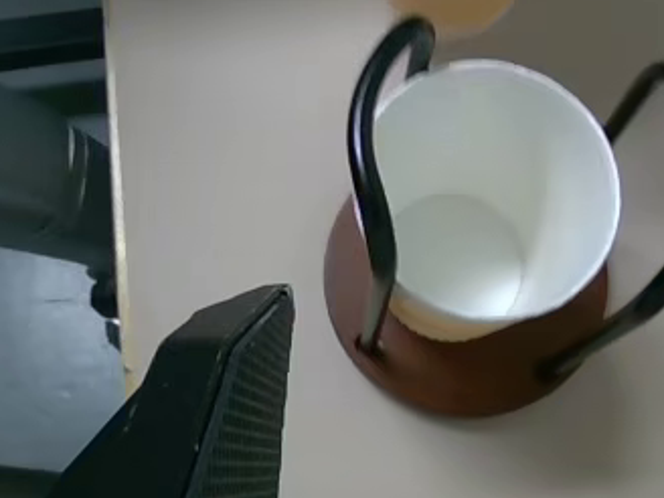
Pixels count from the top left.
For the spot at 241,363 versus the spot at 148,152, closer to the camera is the spot at 241,363.
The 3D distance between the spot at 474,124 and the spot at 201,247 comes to 0.127 m.
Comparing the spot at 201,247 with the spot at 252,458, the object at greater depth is the spot at 201,247.
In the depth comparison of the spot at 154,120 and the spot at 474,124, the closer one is the spot at 474,124.
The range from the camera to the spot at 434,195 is 0.297 m.
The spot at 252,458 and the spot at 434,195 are 0.224 m apart.
